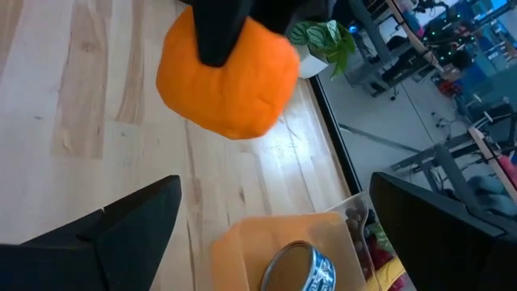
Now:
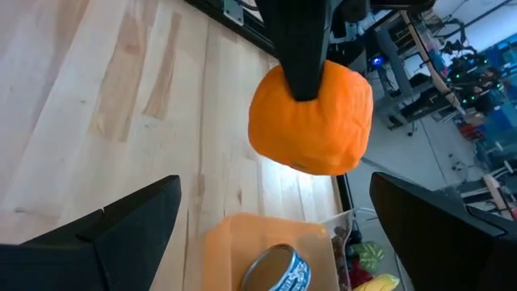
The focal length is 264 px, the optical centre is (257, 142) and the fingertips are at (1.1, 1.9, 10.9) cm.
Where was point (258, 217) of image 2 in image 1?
[266, 217]
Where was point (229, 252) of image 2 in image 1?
[243, 261]
